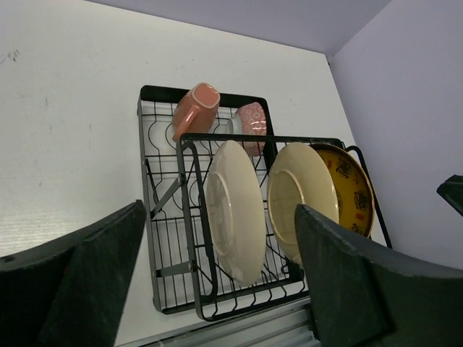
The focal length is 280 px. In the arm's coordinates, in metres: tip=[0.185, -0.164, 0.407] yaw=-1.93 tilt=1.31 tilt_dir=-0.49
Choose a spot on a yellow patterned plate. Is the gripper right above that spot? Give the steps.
Yellow patterned plate: at (356, 202)
Going straight down, the gripper lands at: (119, 266)
Gap right in the image ~ 0.209 m
Gap up in the image ~ 0.058 m
Image right, in the arm's axes = (cos(yaw), sin(yaw)) = (cos(-1.93), sin(-1.93)) = (-0.352, -0.936)
Image up, in the arm's axes = (-sin(yaw), cos(yaw)) = (0.936, -0.352)
Move = gap right * image right + gap up * image up = 0.209 * (-0.352, -0.936) + 0.058 * (0.936, -0.352) = (-0.019, -0.216) m
Goal = tip + move = (0.185, -0.164) + (-0.019, -0.216) = (0.166, -0.380) m
Length of the move = sqrt((-0.019)**2 + (-0.216)**2) = 0.217 m
Lined up (within 0.02 m)? 0.217 >= 0.02, so no
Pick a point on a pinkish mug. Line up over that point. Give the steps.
Pinkish mug: at (195, 112)
Going straight down, the gripper lands at: (119, 266)
Gap right in the image ~ 0.074 m
Gap up in the image ~ 0.260 m
Image right, in the arm's axes = (cos(yaw), sin(yaw)) = (cos(-1.93), sin(-1.93)) = (-0.352, -0.936)
Image up, in the arm's axes = (-sin(yaw), cos(yaw)) = (0.936, -0.352)
Move = gap right * image right + gap up * image up = 0.074 * (-0.352, -0.936) + 0.260 * (0.936, -0.352) = (0.217, -0.161) m
Goal = tip + move = (0.185, -0.164) + (0.217, -0.161) = (0.402, -0.325) m
Length of the move = sqrt(0.217**2 + (-0.161)**2) = 0.270 m
Lined up before moving (within 0.02 m)? 0.270 >= 0.02, so no
